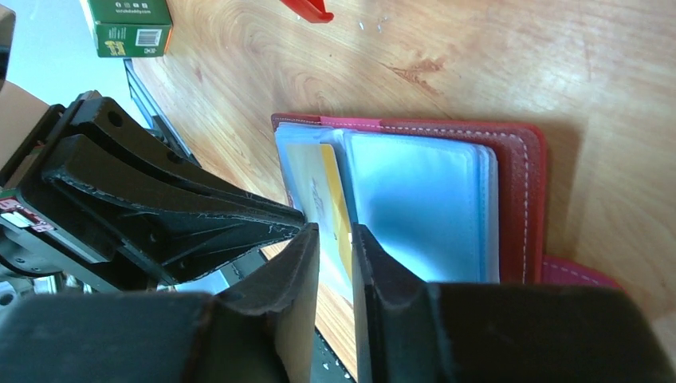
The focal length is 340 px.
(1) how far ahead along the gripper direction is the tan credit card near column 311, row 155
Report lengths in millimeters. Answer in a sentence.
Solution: In the gripper's forward direction, the gap from the tips to the tan credit card near column 311, row 155 measures 44mm.
